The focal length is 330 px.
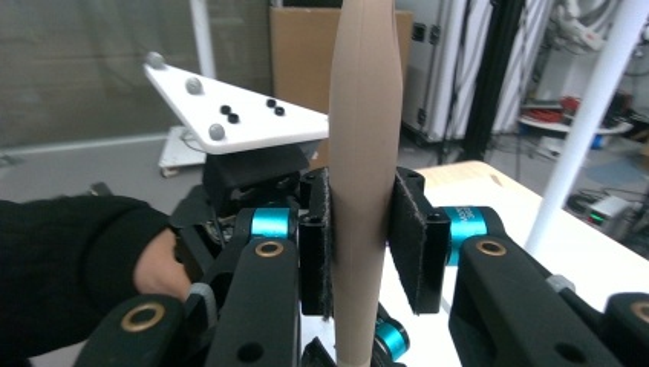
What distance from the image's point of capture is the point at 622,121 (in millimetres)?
2469

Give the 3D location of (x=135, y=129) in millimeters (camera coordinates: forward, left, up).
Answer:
(2391, 1363, 389)

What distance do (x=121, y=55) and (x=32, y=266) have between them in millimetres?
2402

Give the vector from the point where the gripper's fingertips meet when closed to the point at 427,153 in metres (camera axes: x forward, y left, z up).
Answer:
(2.112, -0.684, 0.203)

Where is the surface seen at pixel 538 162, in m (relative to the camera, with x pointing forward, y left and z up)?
(2.235, -1.445, 0.136)

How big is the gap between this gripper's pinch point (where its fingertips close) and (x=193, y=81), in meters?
0.086

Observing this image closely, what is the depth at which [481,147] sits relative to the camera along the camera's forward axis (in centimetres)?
143.9

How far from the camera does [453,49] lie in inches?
73.35

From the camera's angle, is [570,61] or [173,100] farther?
[570,61]

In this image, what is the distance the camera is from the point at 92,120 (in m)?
2.276

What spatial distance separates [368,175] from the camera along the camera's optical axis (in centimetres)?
8.6

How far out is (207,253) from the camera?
0.146 m

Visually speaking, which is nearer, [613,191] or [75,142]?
[613,191]

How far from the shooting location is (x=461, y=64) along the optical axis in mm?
1278

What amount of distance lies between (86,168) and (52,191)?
0.282 meters

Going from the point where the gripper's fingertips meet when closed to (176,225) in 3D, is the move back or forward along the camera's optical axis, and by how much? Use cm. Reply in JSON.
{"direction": "forward", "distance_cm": 4.2}

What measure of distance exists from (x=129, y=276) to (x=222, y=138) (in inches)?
5.34

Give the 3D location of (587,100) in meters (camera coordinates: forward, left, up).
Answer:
(0.288, -0.229, 0.072)

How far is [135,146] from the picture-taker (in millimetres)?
2414

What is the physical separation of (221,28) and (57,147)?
4.583 feet

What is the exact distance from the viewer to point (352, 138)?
0.271 feet

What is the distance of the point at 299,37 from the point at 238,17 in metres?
0.824

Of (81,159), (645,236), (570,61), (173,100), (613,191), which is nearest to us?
(173,100)

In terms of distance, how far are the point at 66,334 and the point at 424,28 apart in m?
2.244

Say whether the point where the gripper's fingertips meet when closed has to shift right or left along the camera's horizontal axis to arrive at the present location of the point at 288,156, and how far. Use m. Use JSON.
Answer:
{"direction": "left", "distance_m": 0.025}

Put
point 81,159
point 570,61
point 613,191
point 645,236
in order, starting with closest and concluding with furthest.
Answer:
1. point 645,236
2. point 613,191
3. point 81,159
4. point 570,61

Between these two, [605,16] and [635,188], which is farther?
[605,16]
